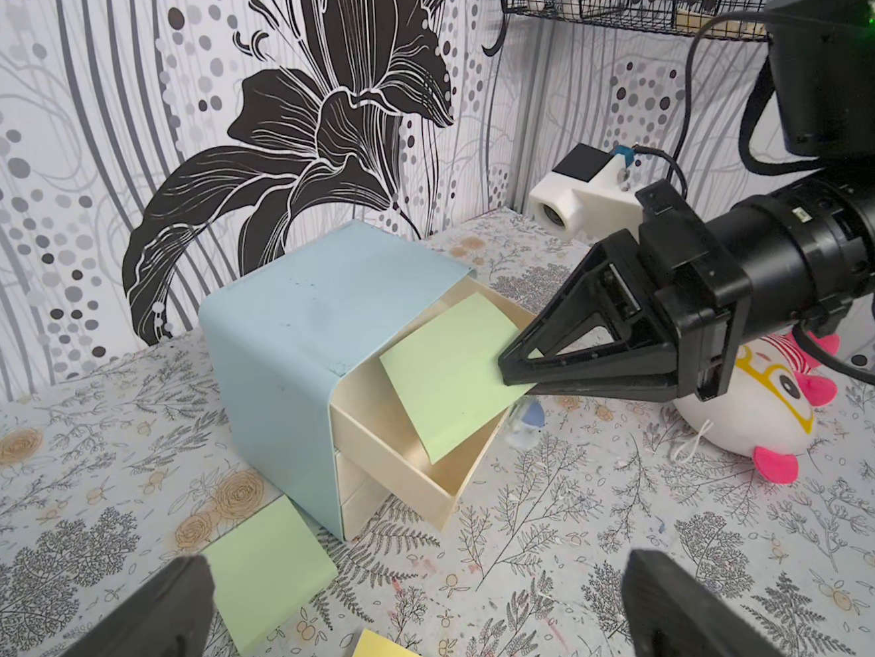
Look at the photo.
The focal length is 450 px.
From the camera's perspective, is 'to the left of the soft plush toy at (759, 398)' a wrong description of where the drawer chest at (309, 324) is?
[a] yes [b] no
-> b
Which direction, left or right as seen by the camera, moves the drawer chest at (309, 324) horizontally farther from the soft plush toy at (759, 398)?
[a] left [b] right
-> a
